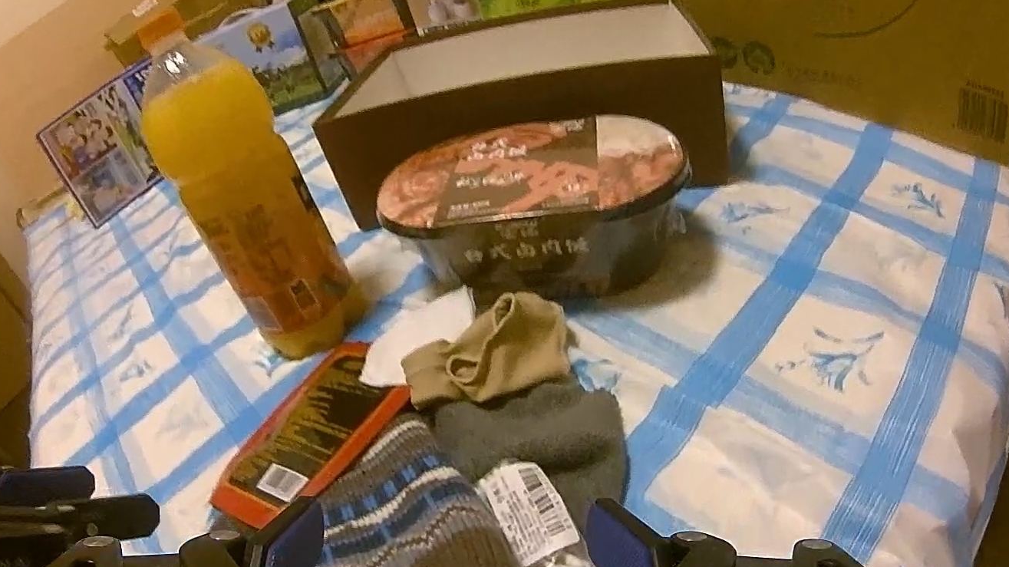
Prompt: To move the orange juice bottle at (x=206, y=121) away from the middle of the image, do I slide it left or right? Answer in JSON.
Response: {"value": "left"}

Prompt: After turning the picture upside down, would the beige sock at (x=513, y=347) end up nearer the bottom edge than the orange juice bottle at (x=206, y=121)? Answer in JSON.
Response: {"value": "no"}

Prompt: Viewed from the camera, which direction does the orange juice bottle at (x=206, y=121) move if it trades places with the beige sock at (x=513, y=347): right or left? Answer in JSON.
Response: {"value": "right"}

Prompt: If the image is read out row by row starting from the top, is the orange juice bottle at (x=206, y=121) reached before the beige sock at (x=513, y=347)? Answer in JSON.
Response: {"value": "yes"}

